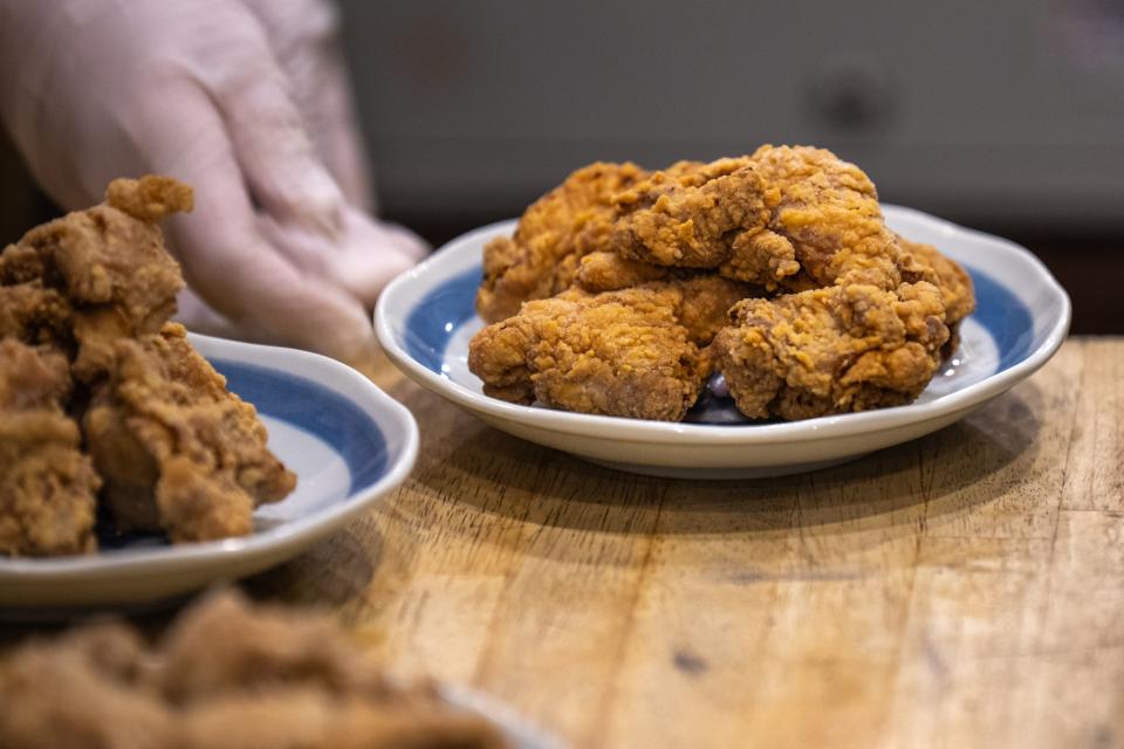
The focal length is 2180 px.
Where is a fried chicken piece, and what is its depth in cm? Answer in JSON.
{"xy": [595, 354], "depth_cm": 61.6}
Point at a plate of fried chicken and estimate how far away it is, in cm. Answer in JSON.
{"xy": [722, 320], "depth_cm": 63.9}
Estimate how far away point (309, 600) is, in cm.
56.0
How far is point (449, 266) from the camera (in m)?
0.727
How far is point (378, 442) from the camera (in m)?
0.594
